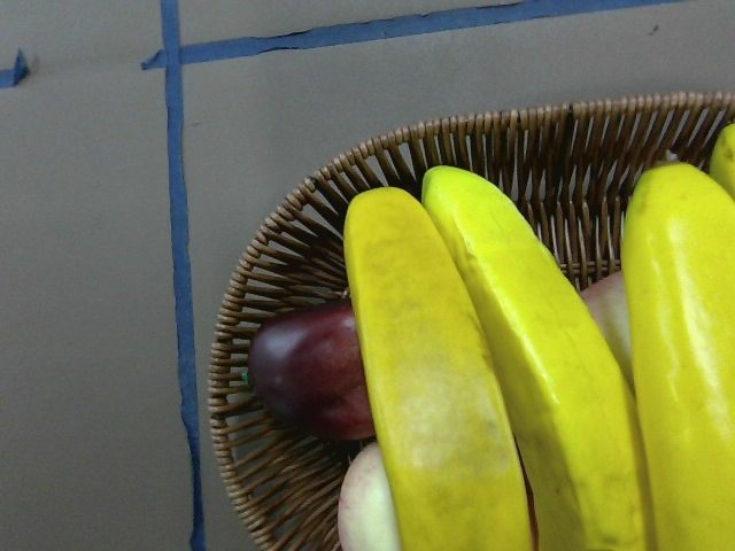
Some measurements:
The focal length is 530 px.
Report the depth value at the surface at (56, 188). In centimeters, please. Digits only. 29.1
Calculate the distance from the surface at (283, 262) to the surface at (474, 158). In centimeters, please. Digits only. 9.7
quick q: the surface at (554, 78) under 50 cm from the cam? yep
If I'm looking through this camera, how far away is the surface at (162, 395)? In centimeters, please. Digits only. 28.2
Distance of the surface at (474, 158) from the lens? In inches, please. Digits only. 9.0
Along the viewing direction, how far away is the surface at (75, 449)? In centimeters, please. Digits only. 28.8
